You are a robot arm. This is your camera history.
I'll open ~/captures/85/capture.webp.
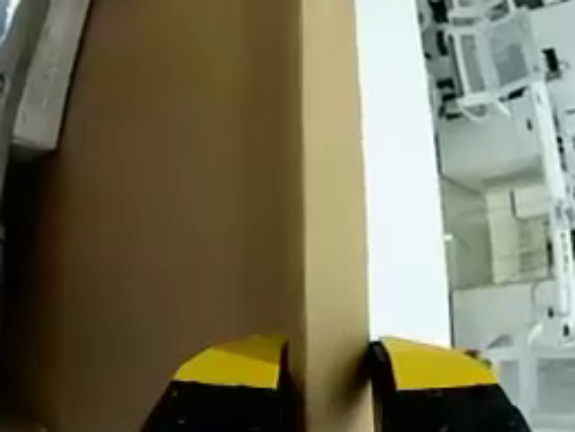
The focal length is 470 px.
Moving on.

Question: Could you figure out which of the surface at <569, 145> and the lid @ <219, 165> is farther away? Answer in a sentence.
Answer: Ranking the surface at <569, 145> and the lid @ <219, 165> by depth, the farther comes out as the surface at <569, 145>.

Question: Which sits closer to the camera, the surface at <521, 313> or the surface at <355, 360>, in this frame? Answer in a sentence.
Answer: In the depth comparison of the surface at <521, 313> and the surface at <355, 360>, the closer one is the surface at <355, 360>.

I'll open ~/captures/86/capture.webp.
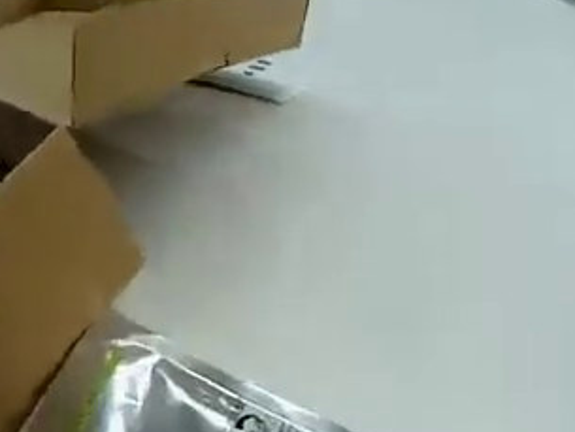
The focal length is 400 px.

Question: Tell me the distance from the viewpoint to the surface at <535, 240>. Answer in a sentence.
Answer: Along the camera's viewing axis, the surface at <535, 240> is 20 centimeters out.

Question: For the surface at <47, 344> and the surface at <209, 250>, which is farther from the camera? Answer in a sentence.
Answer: Between the surface at <47, 344> and the surface at <209, 250>, the object deeper in the scene is the surface at <209, 250>.

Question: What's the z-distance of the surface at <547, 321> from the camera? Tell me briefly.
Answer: The surface at <547, 321> sits 17 centimeters from the camera.

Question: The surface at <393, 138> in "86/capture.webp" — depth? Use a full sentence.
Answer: The camera's distance to the surface at <393, 138> in "86/capture.webp" comes out to 24 centimeters.

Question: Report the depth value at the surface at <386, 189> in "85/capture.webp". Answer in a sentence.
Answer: Judging by eye, the surface at <386, 189> in "85/capture.webp" is 69 centimeters from the camera.

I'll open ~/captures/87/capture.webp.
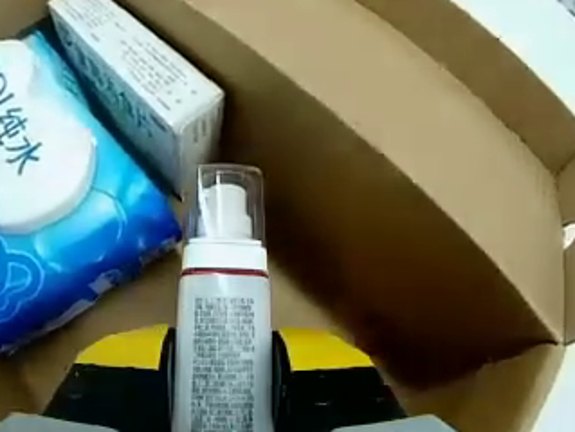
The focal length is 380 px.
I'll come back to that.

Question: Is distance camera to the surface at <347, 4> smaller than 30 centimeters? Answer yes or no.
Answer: Yes

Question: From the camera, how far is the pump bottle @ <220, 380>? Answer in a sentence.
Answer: The range from the camera to the pump bottle @ <220, 380> is 10 centimeters.

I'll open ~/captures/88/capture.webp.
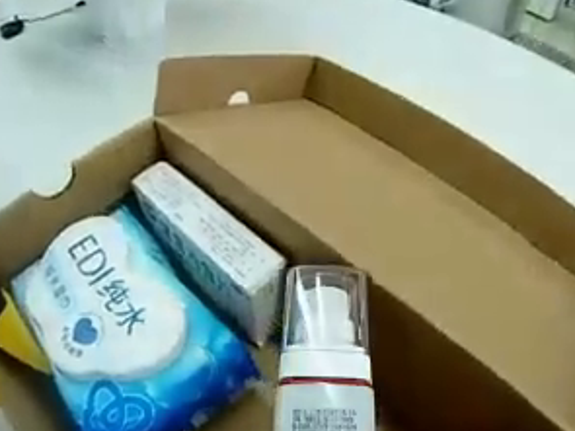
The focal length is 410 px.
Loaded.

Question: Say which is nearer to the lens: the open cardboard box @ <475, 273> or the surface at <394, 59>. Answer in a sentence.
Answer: In the comparison between the open cardboard box @ <475, 273> and the surface at <394, 59>, the closer to the camera is the open cardboard box @ <475, 273>.

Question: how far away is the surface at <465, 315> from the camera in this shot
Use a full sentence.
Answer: The camera's distance to the surface at <465, 315> comes out to 16 centimeters.

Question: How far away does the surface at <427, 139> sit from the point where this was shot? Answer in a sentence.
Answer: The surface at <427, 139> lies at roughly 29 centimeters from the camera.

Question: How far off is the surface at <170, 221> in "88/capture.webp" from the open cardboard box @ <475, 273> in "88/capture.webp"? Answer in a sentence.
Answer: The distance of the open cardboard box @ <475, 273> in "88/capture.webp" from the surface at <170, 221> in "88/capture.webp" is about 17 centimeters.

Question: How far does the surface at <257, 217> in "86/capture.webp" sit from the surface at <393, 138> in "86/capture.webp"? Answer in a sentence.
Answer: The vector from the surface at <393, 138> in "86/capture.webp" to the surface at <257, 217> in "86/capture.webp" has a length of 10 centimeters.

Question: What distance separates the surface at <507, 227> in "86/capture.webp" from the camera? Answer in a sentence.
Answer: From the lens, the surface at <507, 227> in "86/capture.webp" is about 20 centimeters away.

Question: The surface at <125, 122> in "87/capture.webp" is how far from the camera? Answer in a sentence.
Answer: From where the picture was taken, the surface at <125, 122> in "87/capture.webp" is about 17 centimeters away.

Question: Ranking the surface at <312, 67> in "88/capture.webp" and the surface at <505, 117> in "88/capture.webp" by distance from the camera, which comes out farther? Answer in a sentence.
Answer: As for the surface at <312, 67> in "88/capture.webp" and the surface at <505, 117> in "88/capture.webp", the farther away is the surface at <505, 117> in "88/capture.webp".

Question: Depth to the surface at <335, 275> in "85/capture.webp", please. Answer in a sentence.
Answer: The estimated depth of the surface at <335, 275> in "85/capture.webp" from the camera is 11 centimeters.

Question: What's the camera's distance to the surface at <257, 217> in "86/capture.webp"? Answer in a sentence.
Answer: The range from the camera to the surface at <257, 217> in "86/capture.webp" is 20 centimeters.

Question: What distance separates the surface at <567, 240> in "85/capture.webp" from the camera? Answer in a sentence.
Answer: Seen from the camera, the surface at <567, 240> in "85/capture.webp" lies at a depth of 263 centimeters.

